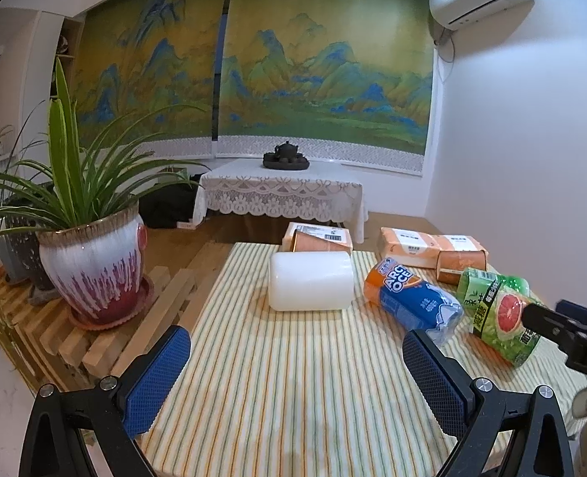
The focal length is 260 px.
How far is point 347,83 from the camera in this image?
150.5 cm

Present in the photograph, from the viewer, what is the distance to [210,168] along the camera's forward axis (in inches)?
69.10

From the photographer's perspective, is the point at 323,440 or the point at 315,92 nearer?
the point at 323,440

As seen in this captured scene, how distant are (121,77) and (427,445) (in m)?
2.484

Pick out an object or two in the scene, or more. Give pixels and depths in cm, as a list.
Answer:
- striped tablecloth (287,380): 22.3 cm
- white cup (310,280): 28.8 cm
- potted plant (89,259): 21.7 cm

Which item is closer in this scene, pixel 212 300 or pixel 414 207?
pixel 212 300

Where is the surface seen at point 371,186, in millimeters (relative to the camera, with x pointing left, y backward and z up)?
(-562, -1787, 382)

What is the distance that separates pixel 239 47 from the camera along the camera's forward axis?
1405 millimetres

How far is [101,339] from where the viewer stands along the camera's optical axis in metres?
0.256

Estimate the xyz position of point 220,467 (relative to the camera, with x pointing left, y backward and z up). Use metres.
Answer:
(0.056, -0.132, -0.172)

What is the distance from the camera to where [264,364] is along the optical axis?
0.240 meters

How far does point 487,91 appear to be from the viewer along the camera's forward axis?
3.168 ft

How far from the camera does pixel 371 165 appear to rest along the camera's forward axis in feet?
5.673

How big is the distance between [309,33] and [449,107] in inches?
42.82

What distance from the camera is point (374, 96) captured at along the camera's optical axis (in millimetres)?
1529

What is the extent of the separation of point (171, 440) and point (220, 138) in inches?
71.63

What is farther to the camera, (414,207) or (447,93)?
(414,207)

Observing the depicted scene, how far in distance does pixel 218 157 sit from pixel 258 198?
2.721 feet
